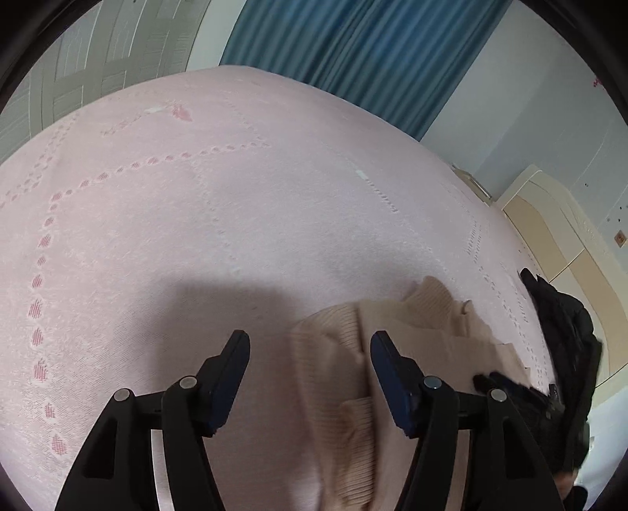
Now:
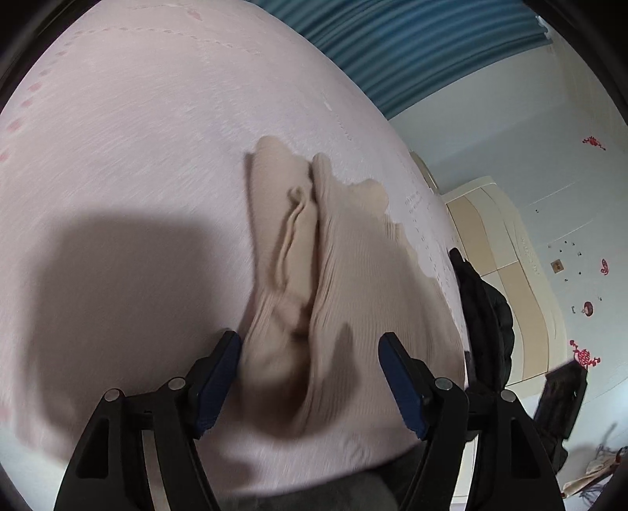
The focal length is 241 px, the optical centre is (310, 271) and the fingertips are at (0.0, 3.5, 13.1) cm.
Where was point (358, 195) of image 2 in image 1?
[416, 309]
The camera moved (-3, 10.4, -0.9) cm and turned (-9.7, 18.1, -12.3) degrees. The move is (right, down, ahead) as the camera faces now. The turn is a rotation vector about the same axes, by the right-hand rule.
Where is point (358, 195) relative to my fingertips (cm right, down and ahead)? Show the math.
Match in image 1: (416, 309)
Lens distortion: too large to triangulate
Depth by eye ≈ 27.4 cm
Right of the camera ≈ 5.8 cm
Down from the camera ≈ -9.1 cm
From the fingertips = (right, down, depth) − fingertips = (5.8, -9.1, 27.4) − (0.0, 3.5, 13.1) = (5.8, -12.6, 14.3) cm
Between the fingers? no
